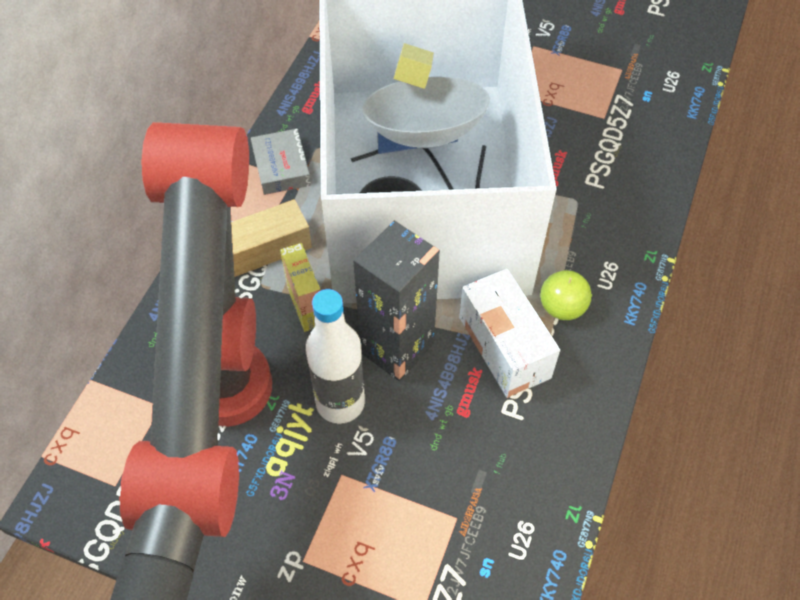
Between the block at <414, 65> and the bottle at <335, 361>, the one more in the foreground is the bottle.
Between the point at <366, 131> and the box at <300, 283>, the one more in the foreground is the box at <300, 283>.
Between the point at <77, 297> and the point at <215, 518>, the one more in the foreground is the point at <215, 518>.
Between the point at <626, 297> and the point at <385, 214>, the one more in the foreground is the point at <385, 214>.
